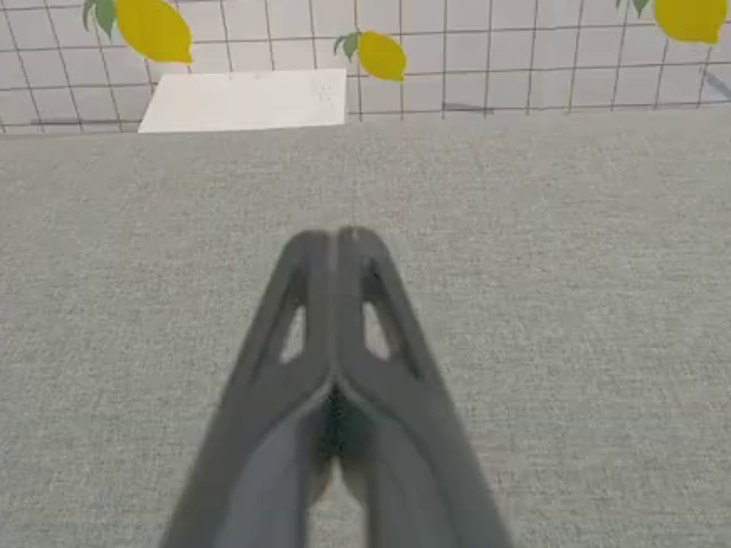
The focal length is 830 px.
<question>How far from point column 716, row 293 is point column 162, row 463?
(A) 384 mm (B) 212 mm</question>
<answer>(B)</answer>
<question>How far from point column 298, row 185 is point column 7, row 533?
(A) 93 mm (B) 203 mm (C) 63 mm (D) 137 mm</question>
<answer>(B)</answer>
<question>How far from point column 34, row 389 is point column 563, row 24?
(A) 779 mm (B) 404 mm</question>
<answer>(A)</answer>
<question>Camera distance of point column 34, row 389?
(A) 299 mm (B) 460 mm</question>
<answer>(A)</answer>
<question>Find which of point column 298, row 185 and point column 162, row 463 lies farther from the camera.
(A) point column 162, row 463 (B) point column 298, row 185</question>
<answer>(B)</answer>
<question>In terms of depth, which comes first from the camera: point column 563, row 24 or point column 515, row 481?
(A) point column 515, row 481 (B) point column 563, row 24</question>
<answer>(A)</answer>
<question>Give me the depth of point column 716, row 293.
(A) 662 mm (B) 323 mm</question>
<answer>(B)</answer>
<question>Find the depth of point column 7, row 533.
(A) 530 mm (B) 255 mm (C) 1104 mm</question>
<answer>(B)</answer>
